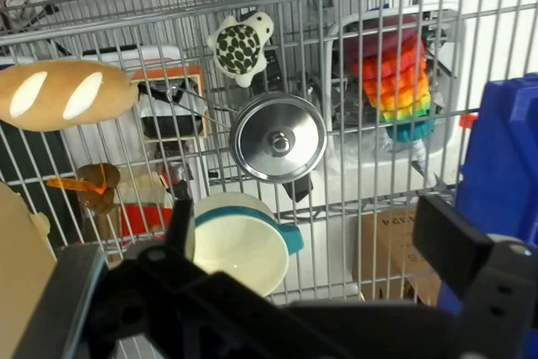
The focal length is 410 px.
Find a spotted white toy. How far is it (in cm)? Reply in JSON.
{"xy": [236, 40], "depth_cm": 37.2}
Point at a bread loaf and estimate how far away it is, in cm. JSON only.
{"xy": [47, 96], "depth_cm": 35.6}
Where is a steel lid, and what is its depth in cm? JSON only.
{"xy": [278, 134], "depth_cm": 40.8}
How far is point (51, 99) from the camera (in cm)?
35.7
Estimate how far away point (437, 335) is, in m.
0.087
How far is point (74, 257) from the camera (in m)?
0.116
